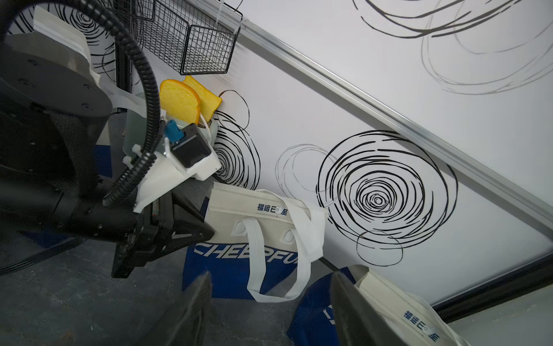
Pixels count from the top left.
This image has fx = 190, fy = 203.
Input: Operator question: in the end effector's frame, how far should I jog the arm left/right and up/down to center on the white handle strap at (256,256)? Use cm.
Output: left 2.2 centimetres, then down 13.4 centimetres
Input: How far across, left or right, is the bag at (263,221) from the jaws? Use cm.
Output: left 1.3 centimetres
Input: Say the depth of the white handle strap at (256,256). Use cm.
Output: 27.4 centimetres
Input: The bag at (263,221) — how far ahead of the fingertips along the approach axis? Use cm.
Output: 16.9 centimetres
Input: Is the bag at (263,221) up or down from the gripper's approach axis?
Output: down
